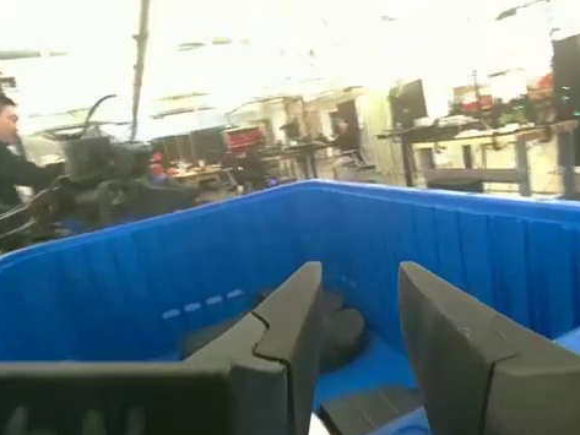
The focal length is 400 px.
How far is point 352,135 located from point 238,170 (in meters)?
1.495

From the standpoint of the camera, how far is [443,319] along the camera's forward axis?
0.075m

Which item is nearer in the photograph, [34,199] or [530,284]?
[530,284]

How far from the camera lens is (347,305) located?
57.5 centimetres

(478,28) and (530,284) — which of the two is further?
(478,28)

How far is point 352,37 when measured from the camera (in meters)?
4.733

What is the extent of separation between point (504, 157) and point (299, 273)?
3.500 metres

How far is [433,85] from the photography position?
4.032m

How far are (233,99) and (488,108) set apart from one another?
3.052 m

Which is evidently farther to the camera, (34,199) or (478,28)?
(478,28)

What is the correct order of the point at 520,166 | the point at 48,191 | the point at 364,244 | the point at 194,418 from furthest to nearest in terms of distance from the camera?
the point at 520,166 → the point at 48,191 → the point at 364,244 → the point at 194,418

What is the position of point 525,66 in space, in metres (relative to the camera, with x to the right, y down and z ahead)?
(2.105, -1.350, 3.338)

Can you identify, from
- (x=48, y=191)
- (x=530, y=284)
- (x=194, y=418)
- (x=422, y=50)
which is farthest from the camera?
(x=422, y=50)

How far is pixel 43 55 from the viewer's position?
4638 millimetres

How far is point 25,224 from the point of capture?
75.5 centimetres

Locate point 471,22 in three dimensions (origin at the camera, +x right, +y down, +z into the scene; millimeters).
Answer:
(1771, -1904, 3692)

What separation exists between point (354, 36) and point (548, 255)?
503.8 cm

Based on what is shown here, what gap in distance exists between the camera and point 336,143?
501.7 centimetres

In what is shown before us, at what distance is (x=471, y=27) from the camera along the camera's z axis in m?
3.705

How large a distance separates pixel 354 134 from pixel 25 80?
373.7cm

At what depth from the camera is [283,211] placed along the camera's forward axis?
64.1 cm

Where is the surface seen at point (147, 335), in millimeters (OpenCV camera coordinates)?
(-202, 169, 593)

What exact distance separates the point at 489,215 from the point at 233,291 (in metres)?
0.439
